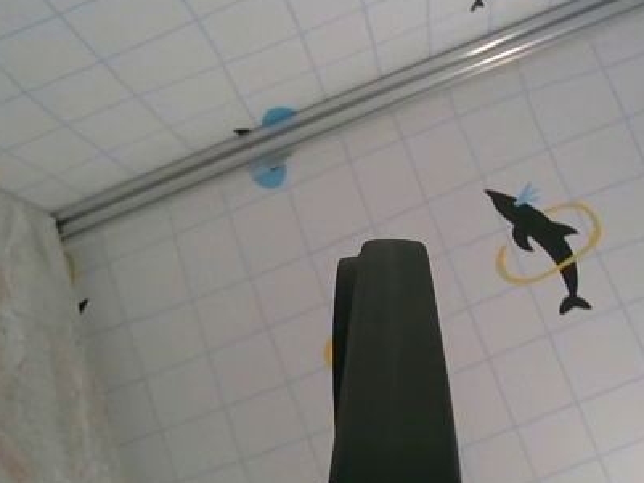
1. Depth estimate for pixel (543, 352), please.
The camera is 72.6 centimetres from pixel (543, 352).
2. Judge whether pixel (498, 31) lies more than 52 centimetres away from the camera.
Yes
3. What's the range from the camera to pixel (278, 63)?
Approximately 71.8 centimetres.
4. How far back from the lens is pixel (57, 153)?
Roughly 73.5 centimetres.
